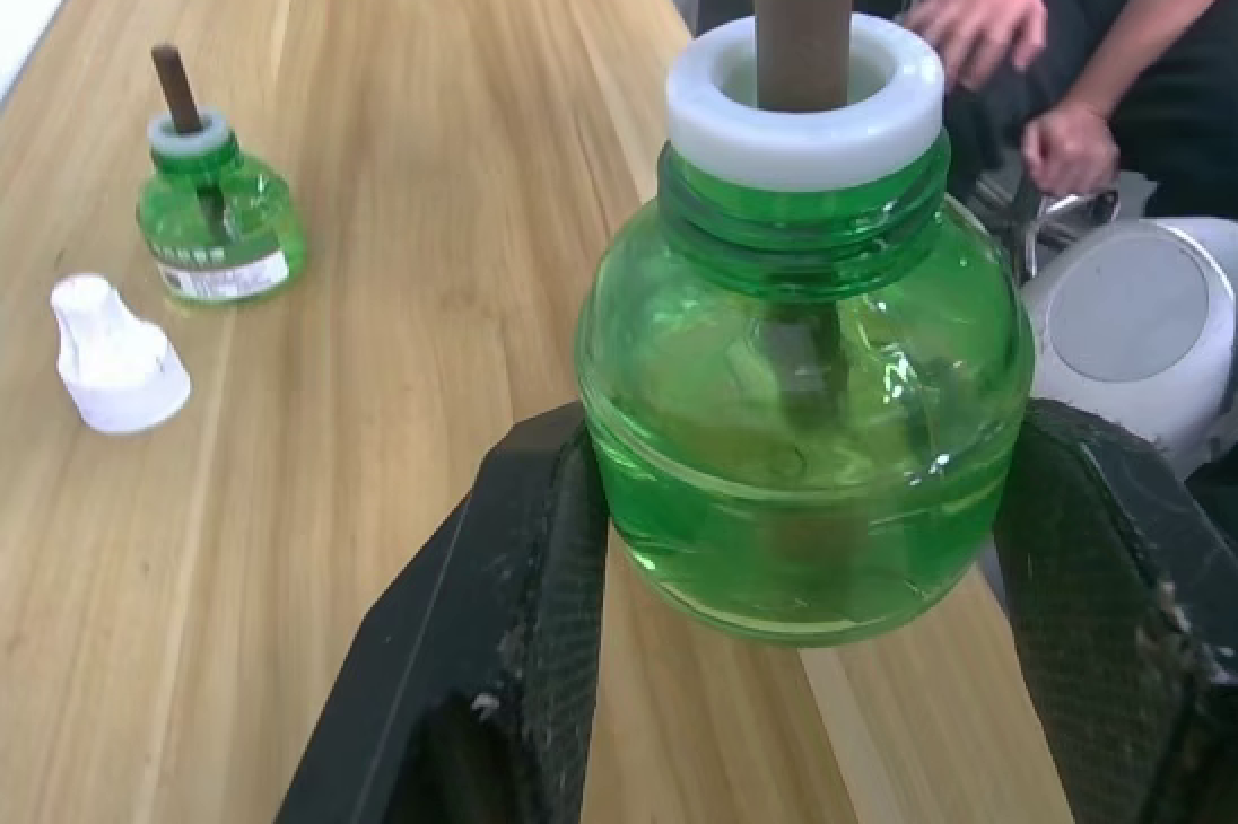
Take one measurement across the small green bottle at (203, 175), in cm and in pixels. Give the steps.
Real size ≈ 3.3 cm
Opposite edges: (139, 201), (252, 156)
Apparent size = √((252 - 139)² + (201 - 156)²) = 122 px
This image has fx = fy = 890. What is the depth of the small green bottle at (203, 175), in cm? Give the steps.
Distance from the camera = focal length × real size / apparent size = 890 × 3.3 / 122 = 24.1 cm
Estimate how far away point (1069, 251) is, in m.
0.356
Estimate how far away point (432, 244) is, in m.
0.299
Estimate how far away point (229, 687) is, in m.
0.187
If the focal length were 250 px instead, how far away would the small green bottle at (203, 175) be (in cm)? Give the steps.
Distance from the camera = focal length × real size / apparent size = 250 × 3.3 / 122 = 6.8 cm
